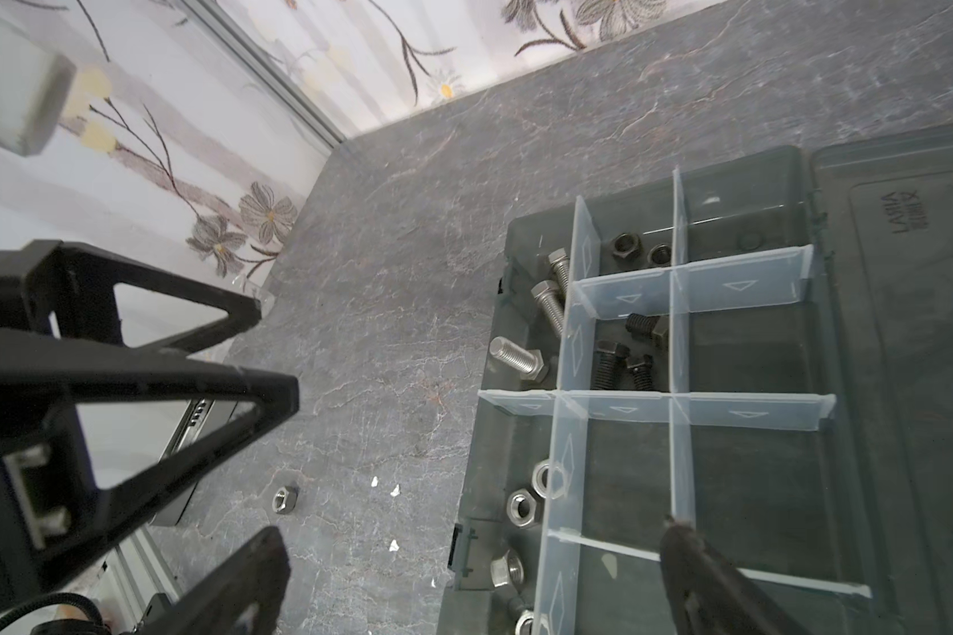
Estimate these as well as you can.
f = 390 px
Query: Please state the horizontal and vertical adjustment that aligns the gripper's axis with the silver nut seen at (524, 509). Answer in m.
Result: Go 0.04 m right and 0.14 m down.
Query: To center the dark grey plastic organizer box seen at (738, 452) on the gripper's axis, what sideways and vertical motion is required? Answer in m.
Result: Move 0.15 m right and 0.07 m down.
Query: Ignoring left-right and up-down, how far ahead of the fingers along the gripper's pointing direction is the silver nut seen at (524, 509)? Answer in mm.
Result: That'd be 132 mm.
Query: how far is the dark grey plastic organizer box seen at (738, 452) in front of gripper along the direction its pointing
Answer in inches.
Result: Approximately 4 in.
